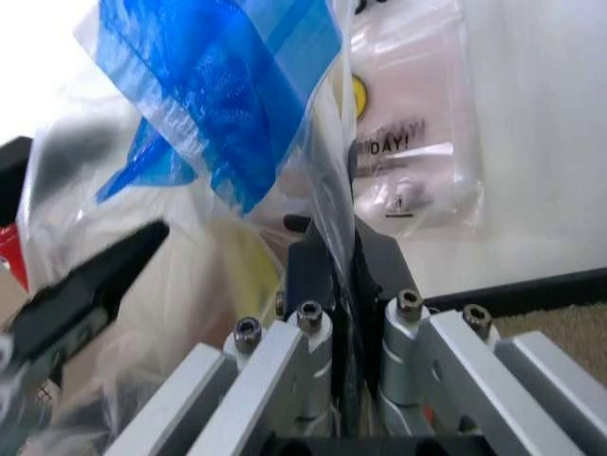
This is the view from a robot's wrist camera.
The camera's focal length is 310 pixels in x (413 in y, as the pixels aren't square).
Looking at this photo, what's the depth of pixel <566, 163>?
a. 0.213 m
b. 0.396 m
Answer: b. 0.396 m
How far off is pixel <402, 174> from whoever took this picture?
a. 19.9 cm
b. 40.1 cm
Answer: b. 40.1 cm
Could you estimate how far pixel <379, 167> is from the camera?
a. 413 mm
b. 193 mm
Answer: a. 413 mm
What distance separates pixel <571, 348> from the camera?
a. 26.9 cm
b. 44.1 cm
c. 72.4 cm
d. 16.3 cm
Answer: b. 44.1 cm
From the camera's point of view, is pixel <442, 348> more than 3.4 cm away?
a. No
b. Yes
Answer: b. Yes
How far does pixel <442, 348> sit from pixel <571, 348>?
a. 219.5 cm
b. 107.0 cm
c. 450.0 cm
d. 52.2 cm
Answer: d. 52.2 cm
